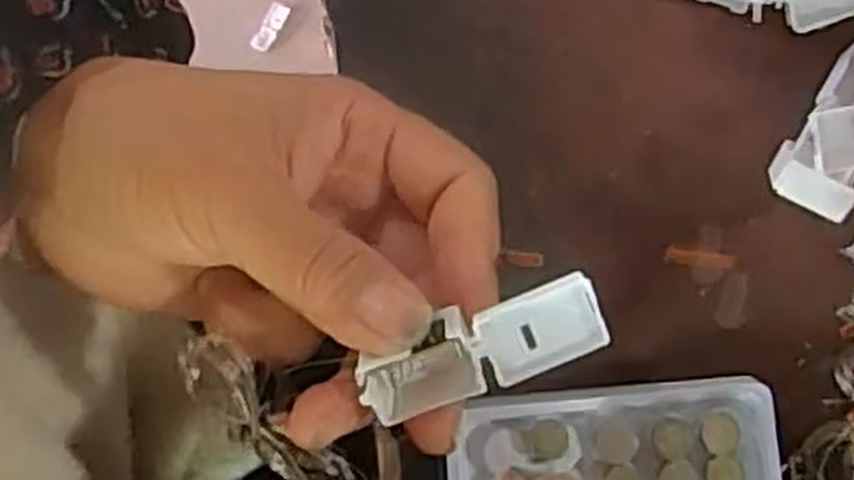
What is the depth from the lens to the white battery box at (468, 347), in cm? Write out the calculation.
Opposite edges: (358, 387), (600, 307)
Actual size across the view ≈ 5.9 cm
Apparent size = sqrt((600 - 358)^2 + (387 - 307)^2) = 255 px
Focal length ≈ 950 px
Depth = focal length * actual size / apparent size = 950 * 5.9 / 255 = 22.0 cm
